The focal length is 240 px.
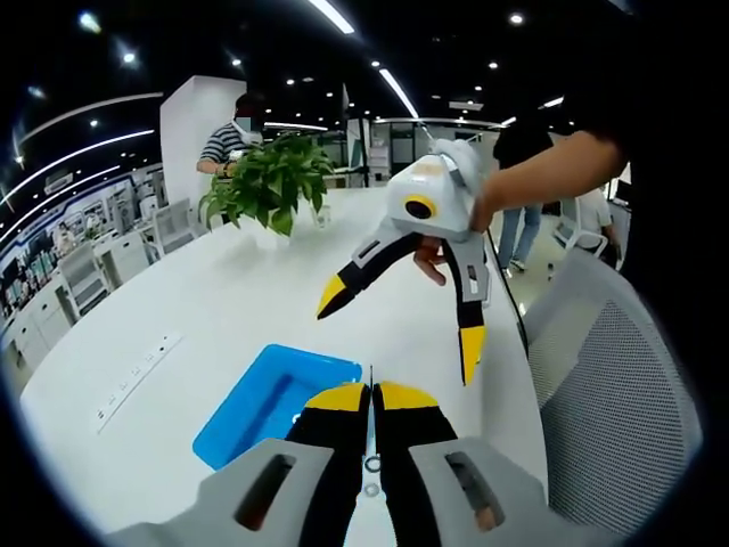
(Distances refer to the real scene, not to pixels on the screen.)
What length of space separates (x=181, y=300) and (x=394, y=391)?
1.932 feet

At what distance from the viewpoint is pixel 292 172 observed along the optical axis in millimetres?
556

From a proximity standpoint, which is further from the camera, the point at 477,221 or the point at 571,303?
the point at 571,303

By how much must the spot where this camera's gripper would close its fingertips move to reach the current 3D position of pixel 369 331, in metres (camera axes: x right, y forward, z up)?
(-0.003, 0.248, -0.029)

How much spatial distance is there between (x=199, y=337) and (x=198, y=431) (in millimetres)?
197

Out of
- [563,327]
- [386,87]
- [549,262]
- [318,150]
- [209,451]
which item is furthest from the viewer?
[386,87]

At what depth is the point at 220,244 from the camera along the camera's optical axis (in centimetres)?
79.3

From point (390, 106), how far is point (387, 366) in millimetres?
5978

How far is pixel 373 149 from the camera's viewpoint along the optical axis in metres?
5.65

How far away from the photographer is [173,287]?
509 mm

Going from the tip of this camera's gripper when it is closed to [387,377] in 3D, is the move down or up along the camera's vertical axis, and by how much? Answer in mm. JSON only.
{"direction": "down", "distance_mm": 71}

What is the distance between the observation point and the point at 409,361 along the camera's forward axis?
30.3cm

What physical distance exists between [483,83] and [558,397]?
17.136 feet

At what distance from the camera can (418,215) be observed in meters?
0.19

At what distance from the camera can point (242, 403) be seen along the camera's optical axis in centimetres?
20.8

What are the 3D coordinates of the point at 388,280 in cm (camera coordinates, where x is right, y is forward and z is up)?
(4.1, 49.7, -1.4)

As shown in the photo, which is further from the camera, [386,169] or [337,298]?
[386,169]

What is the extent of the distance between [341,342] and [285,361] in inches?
3.83

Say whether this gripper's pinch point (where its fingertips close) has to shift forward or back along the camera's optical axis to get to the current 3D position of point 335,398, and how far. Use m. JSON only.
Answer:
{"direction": "back", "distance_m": 0.024}

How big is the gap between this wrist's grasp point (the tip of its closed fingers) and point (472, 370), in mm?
98

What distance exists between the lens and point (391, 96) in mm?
4177

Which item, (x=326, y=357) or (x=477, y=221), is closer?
(x=477, y=221)

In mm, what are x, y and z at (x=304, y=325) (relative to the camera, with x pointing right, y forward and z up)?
(-107, 382, -84)

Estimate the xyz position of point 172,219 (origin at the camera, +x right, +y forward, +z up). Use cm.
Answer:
(-203.5, 182.6, 56.8)

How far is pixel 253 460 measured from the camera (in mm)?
44

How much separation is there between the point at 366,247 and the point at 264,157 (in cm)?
52.5

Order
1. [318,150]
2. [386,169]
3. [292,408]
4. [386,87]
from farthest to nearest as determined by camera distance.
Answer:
[386,169] > [386,87] > [318,150] > [292,408]
